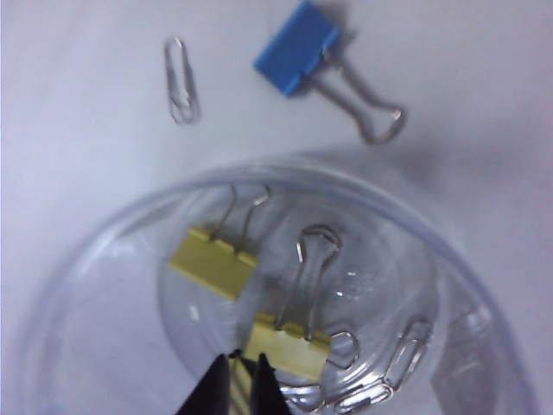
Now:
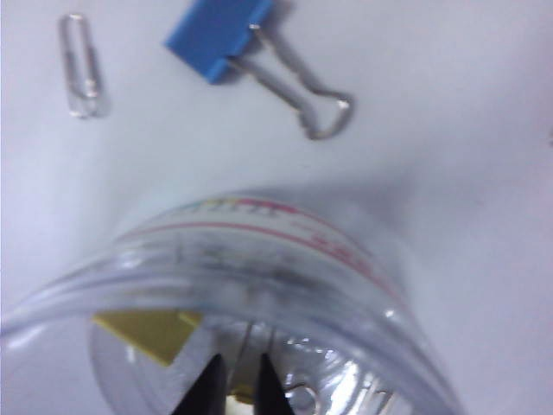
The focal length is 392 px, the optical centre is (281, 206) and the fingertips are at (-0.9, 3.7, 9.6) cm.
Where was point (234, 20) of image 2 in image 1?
[309, 46]
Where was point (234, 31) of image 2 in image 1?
[309, 55]
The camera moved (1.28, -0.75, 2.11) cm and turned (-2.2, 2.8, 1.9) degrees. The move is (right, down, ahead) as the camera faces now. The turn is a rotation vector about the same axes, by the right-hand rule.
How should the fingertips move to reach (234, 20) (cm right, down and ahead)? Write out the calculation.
In image 1: (309, 46)
Lens distortion: small
Corrected for the turn = (309, 46) rotated by (2.2, -2.8, -1.9) degrees = (284, 28)
Disparity in x = 284 - 234 = 50 px
Pixels from centre = 284 - 281 = 3 px
Depth = (focal length × move right - pixels from centre × move ahead) / disparity = (392 × 1.28 - 3 × 2.11) / 50 = (501.76 - 6.33) / 50 = 495.43 / 50 = 9.9 cm
Right of the camera = (x - centre x) × depth / focal length = (234 - 281) × 9.9 / 392 = -1.2 cm
Down from the camera = (y - centre y) × depth / focal length = (20 - 206) × 9.9 / 392 = -4.7 cm
From the fingertips = (right, down, depth) - fingertips = (-1.2, -4.7, 9.9) - (-0.9, 3.7, 9.6) = (-0.3, -8.4, 0.3) cm
Is that point where the fingertips would close? no
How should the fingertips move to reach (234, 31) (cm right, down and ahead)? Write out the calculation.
In image 1: (309, 55)
Lens distortion: small
Corrected for the turn = (309, 55) rotated by (2.2, -2.8, -1.9) degrees = (285, 37)
Disparity in x = 285 - 234 = 51 px
Pixels from centre = 285 - 281 = 4 px
Depth = (focal length × move right - pixels from centre × move ahead) / disparity = (392 × 1.28 - 4 × 2.11) / 51 = (501.76 - 8.44) / 51 = 493.32 / 51 = 9.7 cm
Right of the camera = (x - centre x) × depth / focal length = (234 - 281) × 9.7 / 392 = -1.2 cm
Down from the camera = (y - centre y) × depth / focal length = (31 - 206) × 9.7 / 392 = -4.3 cm
From the fingertips = (right, down, depth) - fingertips = (-1.2, -4.3, 9.7) - (-0.9, 3.7, 9.6) = (-0.3, -8.0, 0.1) cm
Is that point where the fingertips would close? no
